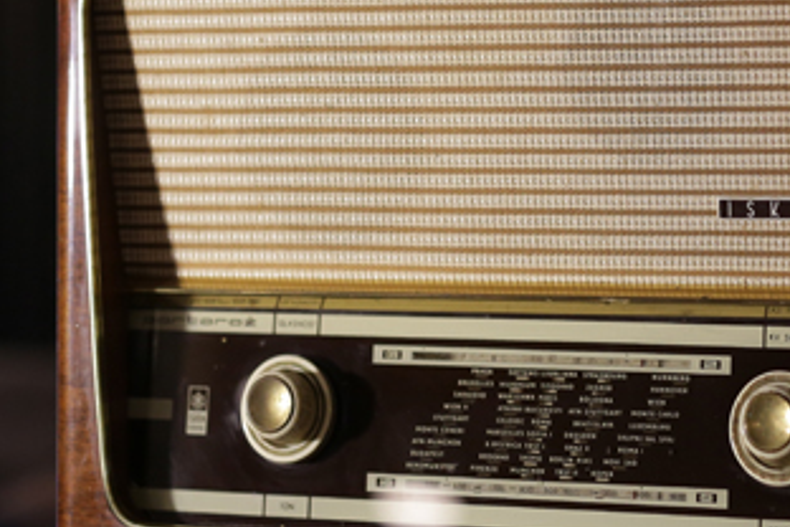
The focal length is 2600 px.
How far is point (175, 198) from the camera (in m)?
1.14
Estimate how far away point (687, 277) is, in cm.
107.0
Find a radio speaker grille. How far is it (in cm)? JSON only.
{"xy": [555, 115], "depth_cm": 109.1}
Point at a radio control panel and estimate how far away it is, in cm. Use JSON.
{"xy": [558, 424], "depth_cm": 107.7}
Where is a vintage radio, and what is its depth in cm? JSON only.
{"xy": [555, 241], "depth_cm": 109.0}
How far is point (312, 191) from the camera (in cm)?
111.8
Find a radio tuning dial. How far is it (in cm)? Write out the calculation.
Pixel: (781, 429)
Endpoints: (778, 485), (781, 373)
Size in pixels = √((781 - 778)² + (485 - 373)²) = 112 px
True size ≈ 4.4 cm
Distance from the camera = focal length · true size / size in pixels = 2600 · 4.4 / 112 = 102.1 cm
